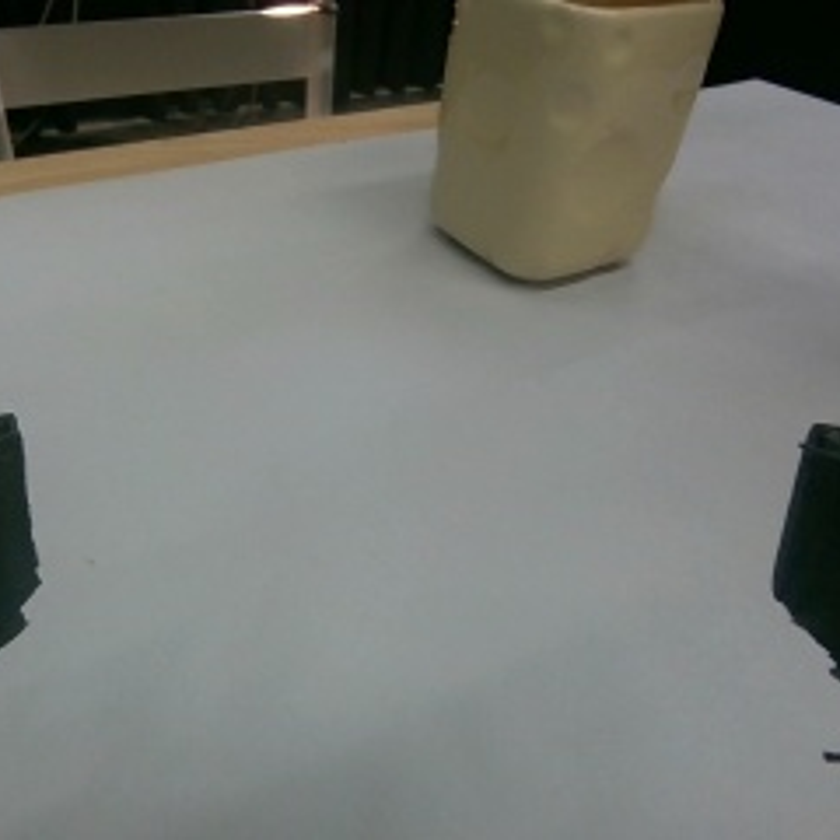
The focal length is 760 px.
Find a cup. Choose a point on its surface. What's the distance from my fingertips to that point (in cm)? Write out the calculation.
Where the fingertips would meet: at (396, 471), depth ≈ 11.4 cm
Cup: at (568, 134), depth ≈ 28.2 cm
Forward = object depth - fingertip depth = 28.2 - 11.4 = 16.8 cm
Right of the fingertips ≈ 7.8 cm
Down from the fingertips ≈ -11.4 cm
Total distance = sqrt(forward^2 + right^2 + down^2) = sqrt(16.8^2 + 7.8^2 + (-11.4)^2) = 21.7 cm
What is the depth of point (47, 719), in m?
0.169
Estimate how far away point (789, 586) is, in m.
0.086
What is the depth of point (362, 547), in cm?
21.2
